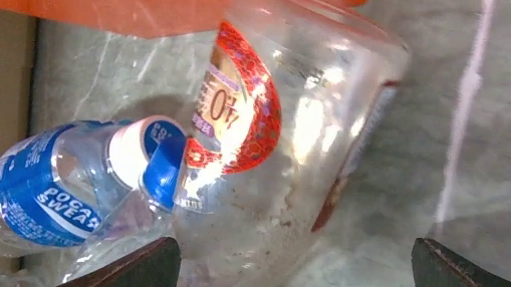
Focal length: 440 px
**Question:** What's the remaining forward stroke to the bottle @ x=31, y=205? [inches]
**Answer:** 2.0

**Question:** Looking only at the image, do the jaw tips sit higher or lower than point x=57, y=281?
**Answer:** higher

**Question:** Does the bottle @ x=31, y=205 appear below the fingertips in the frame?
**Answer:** no

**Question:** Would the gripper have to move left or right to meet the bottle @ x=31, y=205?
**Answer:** left

